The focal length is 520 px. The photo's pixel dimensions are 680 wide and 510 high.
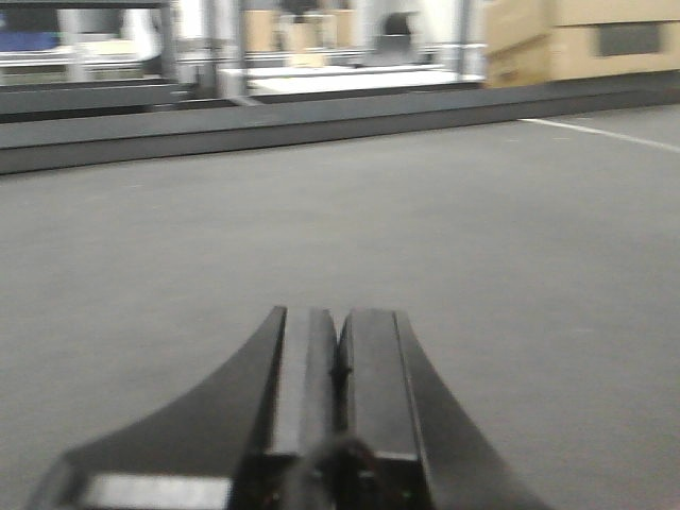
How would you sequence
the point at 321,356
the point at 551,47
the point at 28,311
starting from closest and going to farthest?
1. the point at 321,356
2. the point at 28,311
3. the point at 551,47

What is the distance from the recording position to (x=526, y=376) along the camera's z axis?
0.353 m

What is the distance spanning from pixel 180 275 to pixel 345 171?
1.349 feet

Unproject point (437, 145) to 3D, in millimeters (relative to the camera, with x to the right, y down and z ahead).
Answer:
(214, -169, 1029)

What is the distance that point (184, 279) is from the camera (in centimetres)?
49.7

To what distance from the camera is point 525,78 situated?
4.416 feet

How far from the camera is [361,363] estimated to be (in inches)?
3.80

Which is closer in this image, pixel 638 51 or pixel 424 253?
pixel 424 253

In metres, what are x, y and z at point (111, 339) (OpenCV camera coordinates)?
(-0.169, 0.084, 0.411)

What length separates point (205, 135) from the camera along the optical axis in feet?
3.285

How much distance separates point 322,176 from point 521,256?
367mm

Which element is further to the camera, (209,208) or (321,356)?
(209,208)

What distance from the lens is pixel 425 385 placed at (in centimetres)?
9.3

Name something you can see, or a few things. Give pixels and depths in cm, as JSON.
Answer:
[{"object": "stacked tan cardboard boxes", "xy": [594, 43], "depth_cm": 128.8}]

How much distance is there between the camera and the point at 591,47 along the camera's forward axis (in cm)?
128.8

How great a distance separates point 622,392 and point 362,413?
323 mm

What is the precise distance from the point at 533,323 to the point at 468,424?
1.205 feet

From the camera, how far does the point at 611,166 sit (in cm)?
83.9
